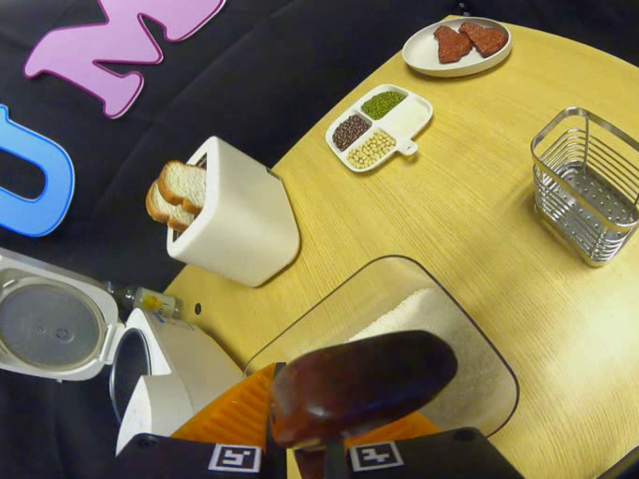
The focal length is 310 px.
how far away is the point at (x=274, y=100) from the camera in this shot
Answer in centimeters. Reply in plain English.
It's roughly 58.6 cm from the lens.

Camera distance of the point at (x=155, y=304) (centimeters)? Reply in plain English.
Maybe 56.2 cm.

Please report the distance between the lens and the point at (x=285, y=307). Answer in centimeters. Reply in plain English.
About 41.5 cm.

